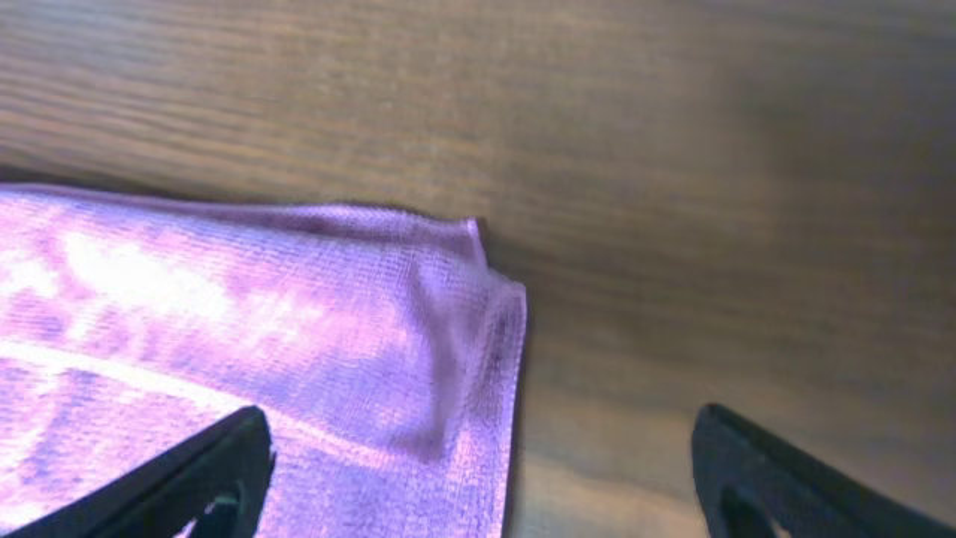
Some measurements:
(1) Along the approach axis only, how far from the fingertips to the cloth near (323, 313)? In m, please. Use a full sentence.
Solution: Counting only the direction the gripper points, the cloth near (323, 313) is ahead of the jaw tips by 0.072 meters.
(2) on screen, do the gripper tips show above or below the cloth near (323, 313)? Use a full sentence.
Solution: The gripper tips appear below the cloth near (323, 313) in the picture.
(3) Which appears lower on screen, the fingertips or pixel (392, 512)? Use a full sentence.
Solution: Pixel (392, 512) is lower in the frame.
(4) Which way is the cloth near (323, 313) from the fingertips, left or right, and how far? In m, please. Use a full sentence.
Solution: To line the gripper up with the cloth near (323, 313), it needs to move 0.052 meters left.
